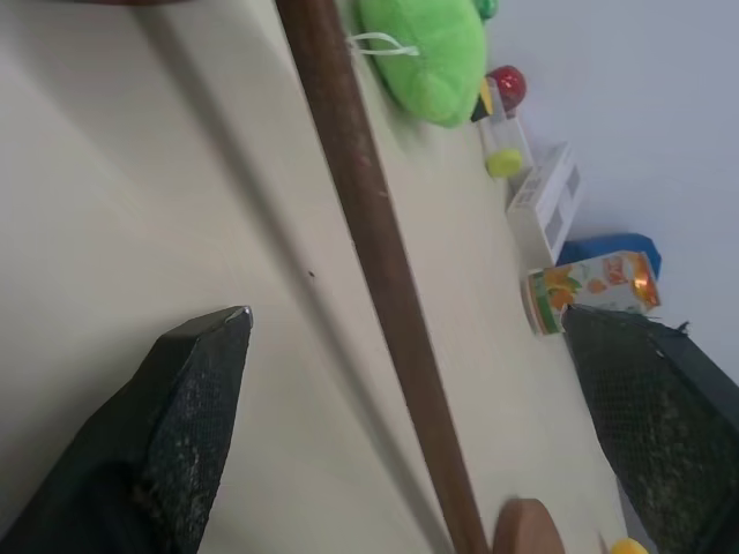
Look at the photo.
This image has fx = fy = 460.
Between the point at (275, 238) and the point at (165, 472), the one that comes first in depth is the point at (165, 472).
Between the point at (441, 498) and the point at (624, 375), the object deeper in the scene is the point at (441, 498).
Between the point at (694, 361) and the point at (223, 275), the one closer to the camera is the point at (694, 361).
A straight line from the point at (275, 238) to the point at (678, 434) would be 105 millimeters long.
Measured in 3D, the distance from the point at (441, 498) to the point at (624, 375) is 78 millimeters.
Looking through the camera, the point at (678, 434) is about 65 millimeters away.
